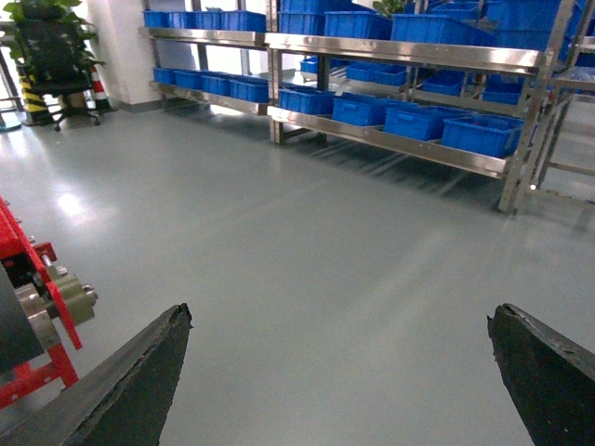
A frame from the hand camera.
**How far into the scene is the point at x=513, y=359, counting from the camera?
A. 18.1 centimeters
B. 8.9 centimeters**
B. 8.9 centimeters

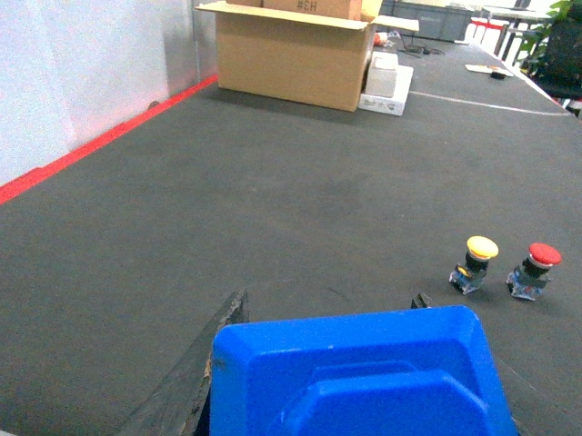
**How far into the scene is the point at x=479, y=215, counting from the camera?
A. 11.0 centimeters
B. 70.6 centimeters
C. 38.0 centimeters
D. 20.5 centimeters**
B. 70.6 centimeters

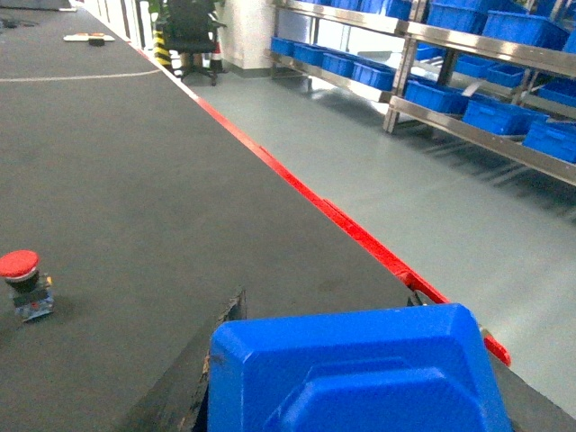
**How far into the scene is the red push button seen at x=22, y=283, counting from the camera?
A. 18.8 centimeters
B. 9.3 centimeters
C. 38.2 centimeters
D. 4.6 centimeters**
C. 38.2 centimeters

